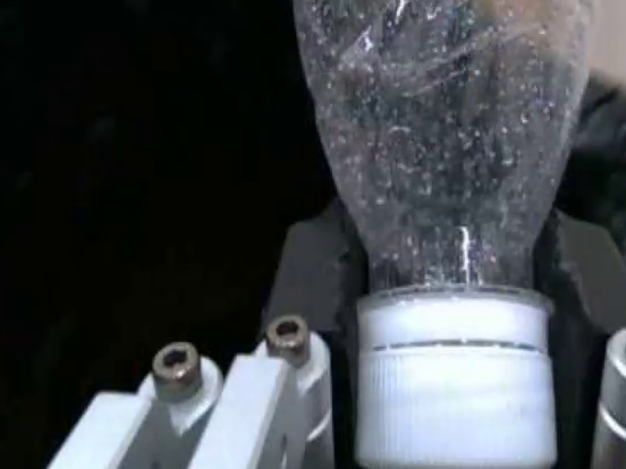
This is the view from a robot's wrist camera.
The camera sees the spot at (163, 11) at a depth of 8 inches.
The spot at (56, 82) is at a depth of 8 inches.
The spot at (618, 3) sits 31 inches from the camera.
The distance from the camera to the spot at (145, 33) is 8 inches.
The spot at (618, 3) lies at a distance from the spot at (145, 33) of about 32 inches.
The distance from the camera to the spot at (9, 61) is 8 inches.
